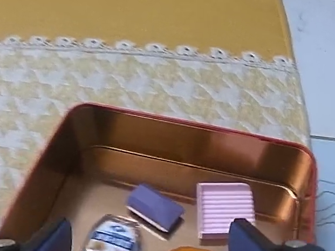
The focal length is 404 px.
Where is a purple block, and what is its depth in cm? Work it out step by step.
Location: (156, 208)
Opposite edges: (145, 224), (163, 194)
Apparent size = √((163 − 145)² + (224 − 194)²) = 35 px
Actual size ≈ 2.5 cm
Depth = focal length × actual size ÷ apparent size = 404 × 2.5 ÷ 35 = 28.9 cm
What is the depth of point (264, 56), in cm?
42.1
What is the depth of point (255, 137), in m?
0.269
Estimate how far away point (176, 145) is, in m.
0.302
